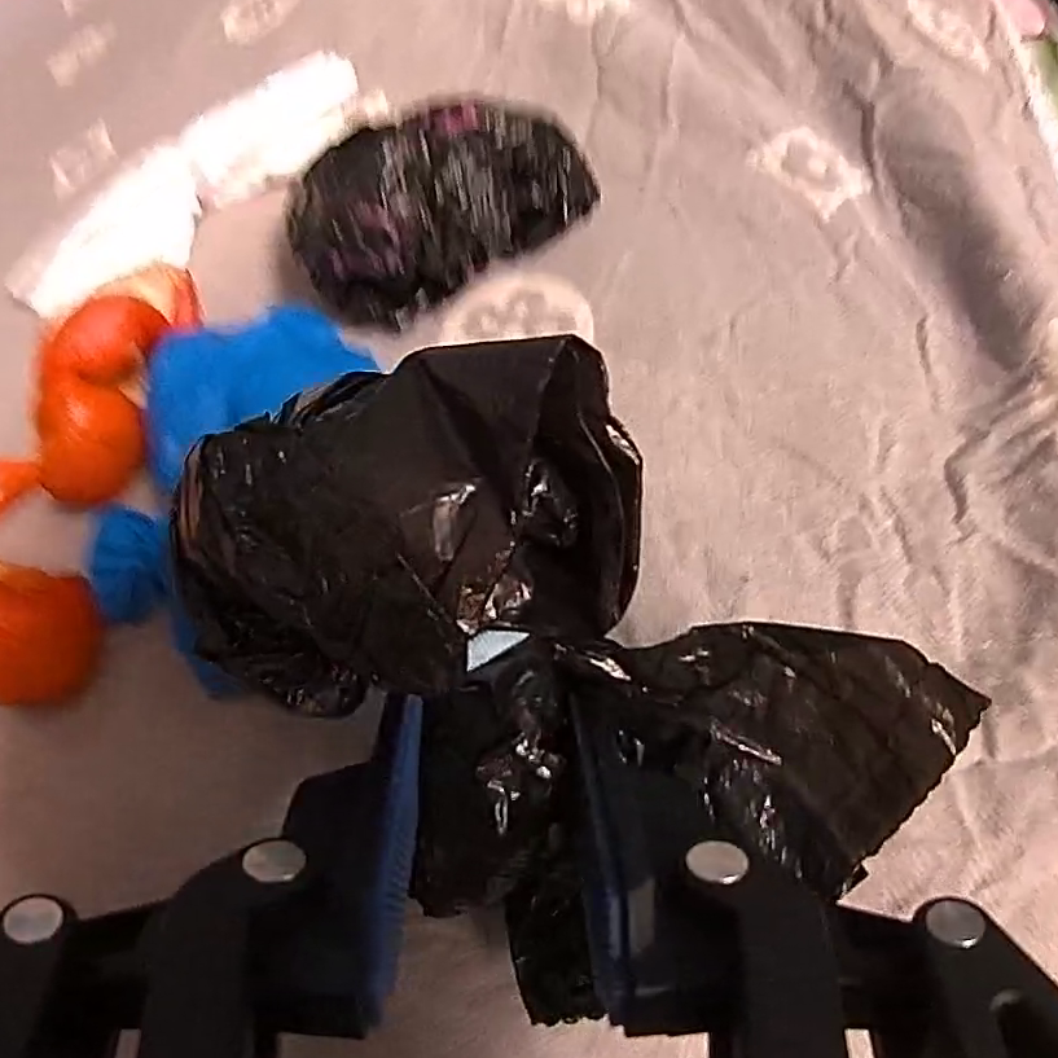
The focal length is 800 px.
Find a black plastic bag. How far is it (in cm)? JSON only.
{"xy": [412, 521], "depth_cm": 11.9}
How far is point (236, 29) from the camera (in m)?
0.324
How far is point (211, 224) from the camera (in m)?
0.265
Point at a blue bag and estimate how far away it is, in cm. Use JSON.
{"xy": [244, 381], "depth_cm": 19.2}
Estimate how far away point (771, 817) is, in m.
0.104
